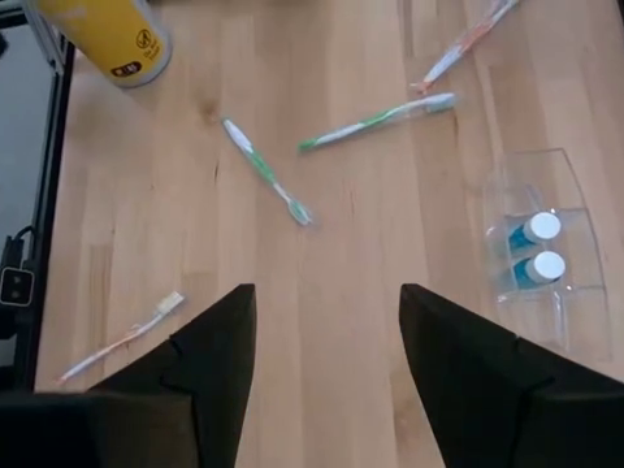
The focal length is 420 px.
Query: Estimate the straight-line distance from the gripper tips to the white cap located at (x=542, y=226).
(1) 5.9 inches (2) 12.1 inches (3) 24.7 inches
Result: (2) 12.1 inches
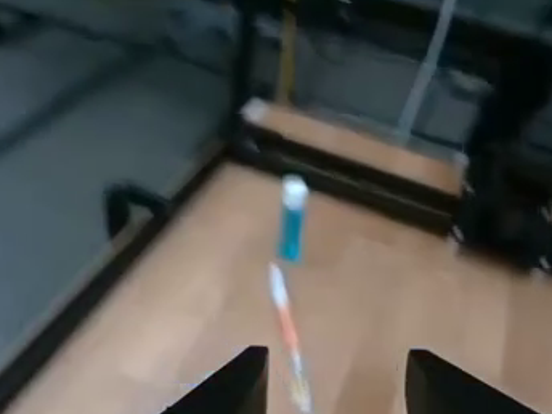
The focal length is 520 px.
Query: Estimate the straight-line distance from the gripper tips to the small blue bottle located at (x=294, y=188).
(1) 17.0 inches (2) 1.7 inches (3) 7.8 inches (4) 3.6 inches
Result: (1) 17.0 inches
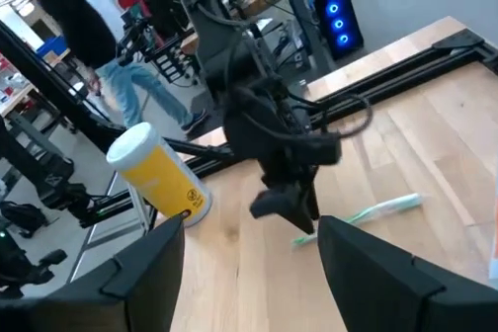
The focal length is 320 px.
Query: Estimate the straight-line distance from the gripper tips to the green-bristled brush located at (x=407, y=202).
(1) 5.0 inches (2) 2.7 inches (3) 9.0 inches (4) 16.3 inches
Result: (4) 16.3 inches
